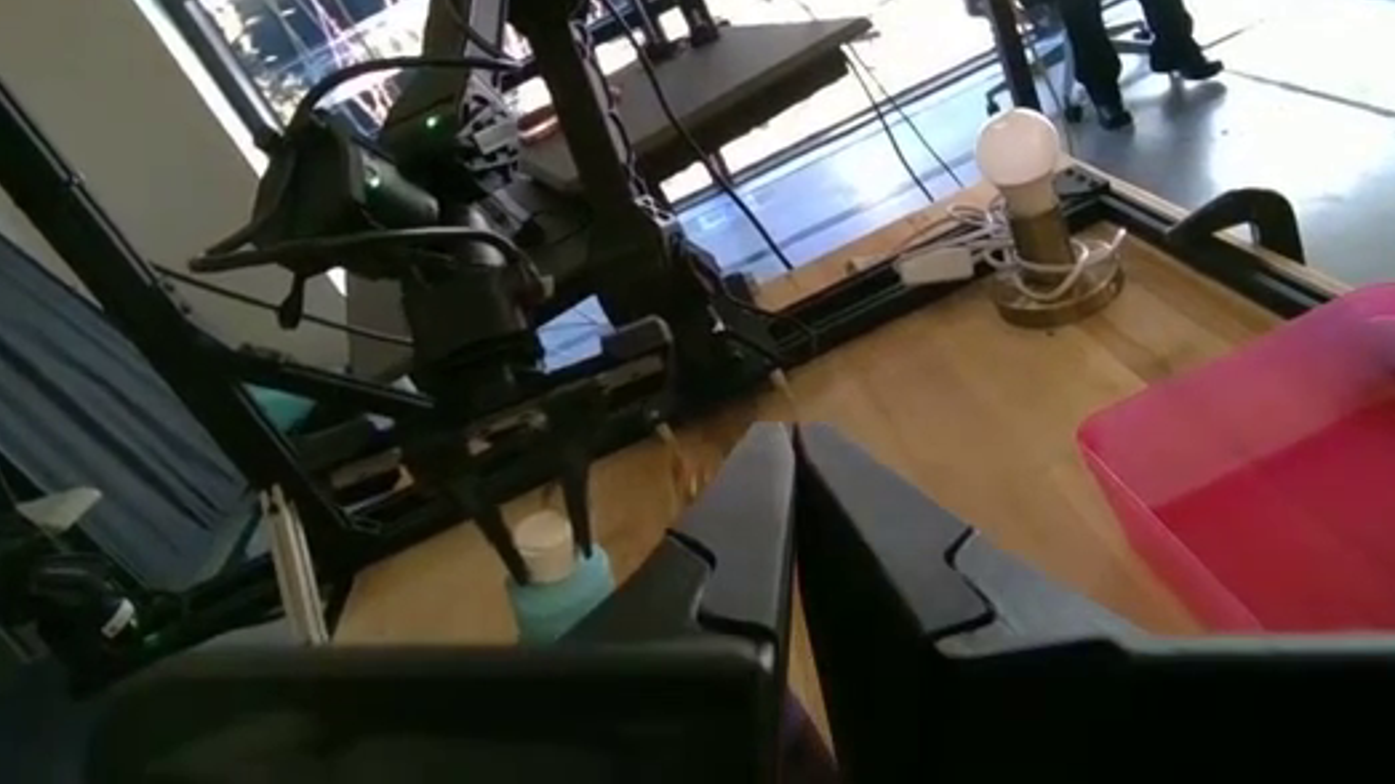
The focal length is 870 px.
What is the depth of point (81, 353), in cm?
279.7
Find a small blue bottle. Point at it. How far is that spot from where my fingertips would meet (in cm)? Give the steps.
Where the fingertips would meet: pixel (805, 452), depth ≈ 10.9 cm
Small blue bottle: pixel (572, 585), depth ≈ 40.0 cm
Ahead = object depth - fingertip depth = 40.0 - 10.9 = 29.1 cm
Right of the fingertips ≈ -8.0 cm
Down from the fingertips ≈ 11.1 cm
Total distance = √(ahead² + right² + down²) = √(29.1² + (-8.0)² + 11.1²) = 32.2 cm
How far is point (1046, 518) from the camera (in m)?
0.490
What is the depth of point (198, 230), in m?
3.414
